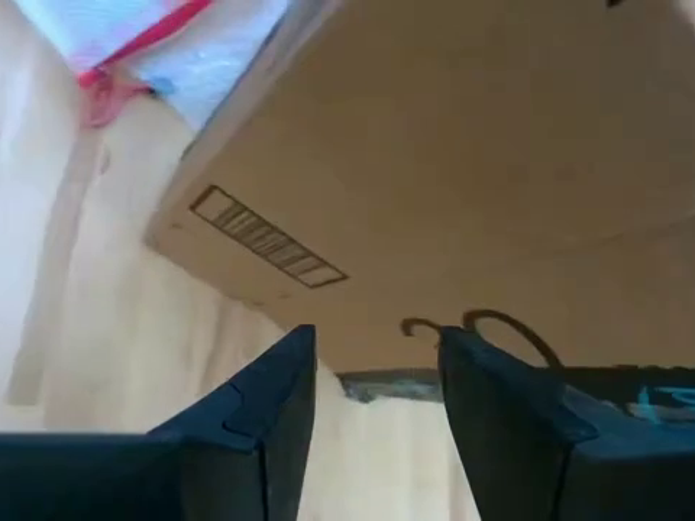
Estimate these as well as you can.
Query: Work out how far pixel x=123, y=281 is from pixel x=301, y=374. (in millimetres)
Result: 234 millimetres
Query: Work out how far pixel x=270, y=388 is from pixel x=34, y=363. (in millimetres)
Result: 234 millimetres
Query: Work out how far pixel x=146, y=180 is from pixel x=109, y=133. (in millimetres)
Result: 37 millimetres
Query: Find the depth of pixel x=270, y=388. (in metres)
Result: 0.07 metres
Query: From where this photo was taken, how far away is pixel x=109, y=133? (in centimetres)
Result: 29 centimetres
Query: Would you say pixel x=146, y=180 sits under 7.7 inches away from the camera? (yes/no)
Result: no
